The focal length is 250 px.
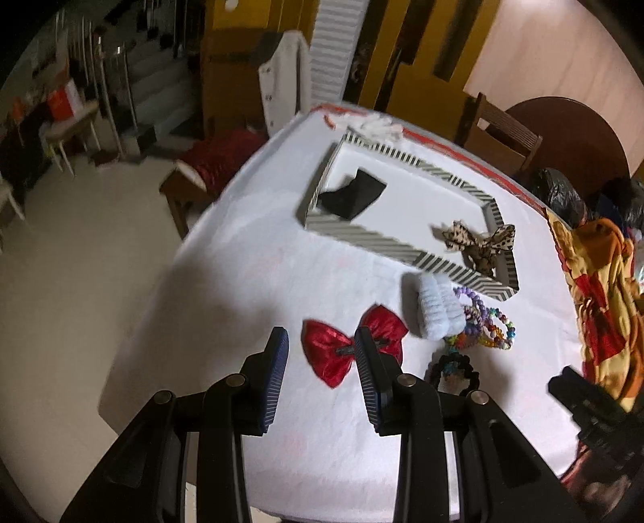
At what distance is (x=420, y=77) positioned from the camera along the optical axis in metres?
0.741

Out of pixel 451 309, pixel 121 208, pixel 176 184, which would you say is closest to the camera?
pixel 451 309

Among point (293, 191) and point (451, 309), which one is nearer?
point (451, 309)

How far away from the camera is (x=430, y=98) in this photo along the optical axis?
798 mm

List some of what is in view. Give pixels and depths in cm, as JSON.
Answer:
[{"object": "white scrunchie", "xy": [437, 310], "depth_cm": 23.9}, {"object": "white glove", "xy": [374, 121], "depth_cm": 52.1}, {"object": "red bow clip", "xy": [346, 346], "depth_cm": 22.7}, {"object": "black pouch", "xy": [352, 195], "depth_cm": 31.6}, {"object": "leopard bow", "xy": [479, 243], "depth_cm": 34.1}, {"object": "striped tray", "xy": [374, 237], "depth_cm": 28.7}]

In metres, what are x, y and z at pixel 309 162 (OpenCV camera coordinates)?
(-0.023, -0.182, 0.391)

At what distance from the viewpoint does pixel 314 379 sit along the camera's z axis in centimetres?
22.2

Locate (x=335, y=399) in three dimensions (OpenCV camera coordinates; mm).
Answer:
(12, 124, 214)

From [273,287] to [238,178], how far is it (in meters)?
0.209

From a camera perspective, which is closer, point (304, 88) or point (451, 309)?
point (451, 309)

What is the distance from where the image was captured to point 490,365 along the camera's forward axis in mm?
256

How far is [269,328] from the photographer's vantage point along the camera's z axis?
24.0cm

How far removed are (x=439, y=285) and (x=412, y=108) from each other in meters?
0.976

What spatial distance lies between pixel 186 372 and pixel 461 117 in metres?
1.220

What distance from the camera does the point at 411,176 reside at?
0.423 meters

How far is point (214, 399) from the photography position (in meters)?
0.065

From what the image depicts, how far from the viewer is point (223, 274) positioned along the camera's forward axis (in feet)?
0.853

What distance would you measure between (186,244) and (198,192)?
24.39 inches
